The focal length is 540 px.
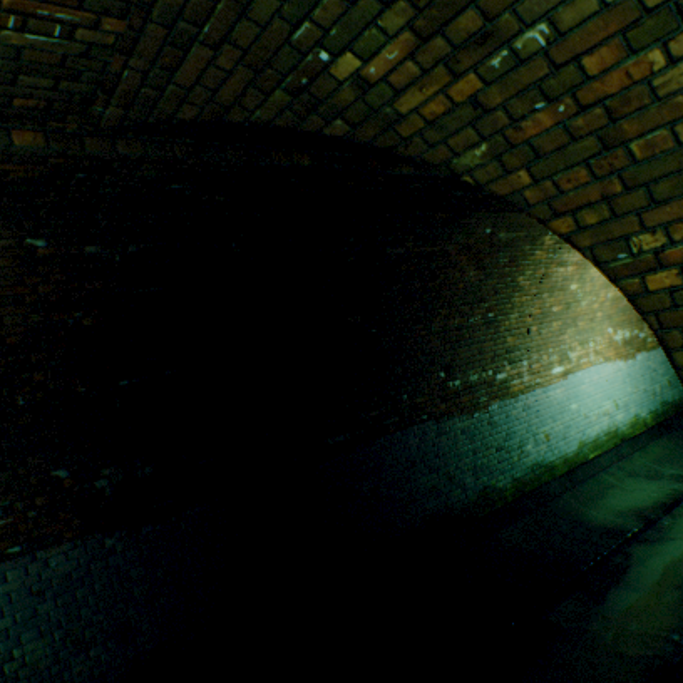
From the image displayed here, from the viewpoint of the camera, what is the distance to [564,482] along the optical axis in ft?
29.9

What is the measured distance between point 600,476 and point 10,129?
995 cm

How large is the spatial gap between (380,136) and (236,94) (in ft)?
2.20

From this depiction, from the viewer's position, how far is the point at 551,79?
1988 mm

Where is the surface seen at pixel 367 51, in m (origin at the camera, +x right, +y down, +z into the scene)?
(0.11, -1.11, 2.14)

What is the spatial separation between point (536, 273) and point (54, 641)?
25.5ft

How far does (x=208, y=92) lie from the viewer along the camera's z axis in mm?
2506

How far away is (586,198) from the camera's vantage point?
227 cm

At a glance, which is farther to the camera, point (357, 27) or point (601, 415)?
point (601, 415)

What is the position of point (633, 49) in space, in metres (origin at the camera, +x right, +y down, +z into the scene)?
(0.96, -0.95, 1.80)

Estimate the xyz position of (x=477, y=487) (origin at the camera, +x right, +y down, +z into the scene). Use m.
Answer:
(2.10, 2.25, 7.97)

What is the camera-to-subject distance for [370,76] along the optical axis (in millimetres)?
2239

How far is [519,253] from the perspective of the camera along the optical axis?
781cm

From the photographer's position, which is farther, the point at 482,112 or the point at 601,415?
the point at 601,415

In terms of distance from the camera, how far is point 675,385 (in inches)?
484

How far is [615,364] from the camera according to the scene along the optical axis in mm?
10786

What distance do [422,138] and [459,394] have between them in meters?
5.97

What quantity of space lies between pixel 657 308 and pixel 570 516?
7.05m

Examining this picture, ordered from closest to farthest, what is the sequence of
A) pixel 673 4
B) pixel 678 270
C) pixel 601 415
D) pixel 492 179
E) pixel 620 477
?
pixel 673 4, pixel 678 270, pixel 492 179, pixel 620 477, pixel 601 415

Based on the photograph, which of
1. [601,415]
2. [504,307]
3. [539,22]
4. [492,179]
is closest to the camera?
[539,22]

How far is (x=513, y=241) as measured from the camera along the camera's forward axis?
743cm

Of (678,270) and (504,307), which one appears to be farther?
(504,307)

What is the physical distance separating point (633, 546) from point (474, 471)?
2.44 metres
